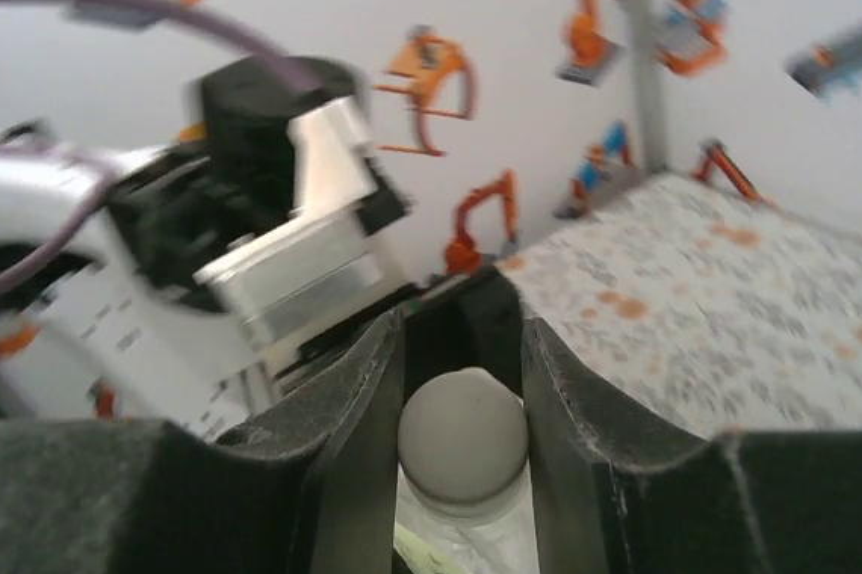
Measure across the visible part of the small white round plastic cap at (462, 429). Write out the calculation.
Physical span ≈ 3.1 cm
Opposite edges: (462, 370), (462, 515)
Span in pixels = 515 - 370 = 145 px
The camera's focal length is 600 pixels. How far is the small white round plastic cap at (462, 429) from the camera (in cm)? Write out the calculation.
Distance = focal length · physical span / span in pixels = 600 · 3.1 / 145 = 12.8 cm
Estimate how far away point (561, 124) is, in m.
0.965
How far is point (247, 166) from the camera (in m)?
0.244
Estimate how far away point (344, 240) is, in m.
0.165
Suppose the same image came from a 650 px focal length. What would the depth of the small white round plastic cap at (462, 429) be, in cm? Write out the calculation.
Distance = focal length · physical span / span in pixels = 650 · 3.1 / 145 = 13.9 cm
